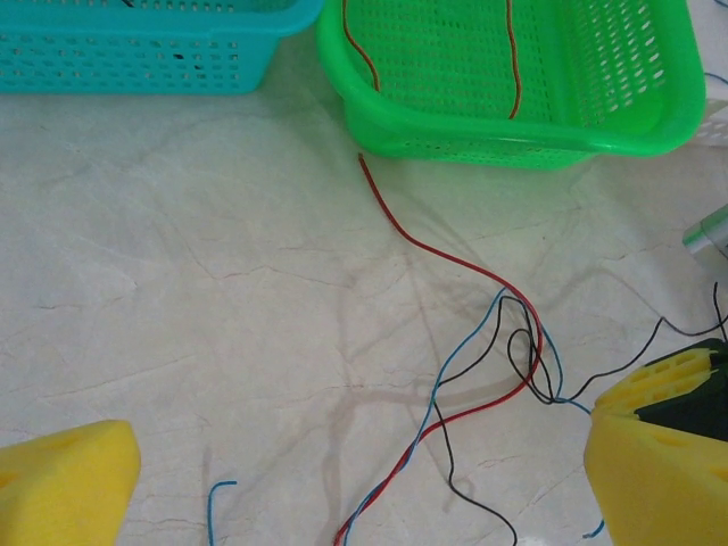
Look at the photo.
gripper-frame offset to the teal basket located at <61, 46> = Left 15.8 cm; up 7.9 cm; forward 19.8 cm
TCP correction for the green basket located at <612, 80> = Right 20.2 cm; up 5.7 cm
end effector to the green basket located at <612, 80> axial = 31.4 cm
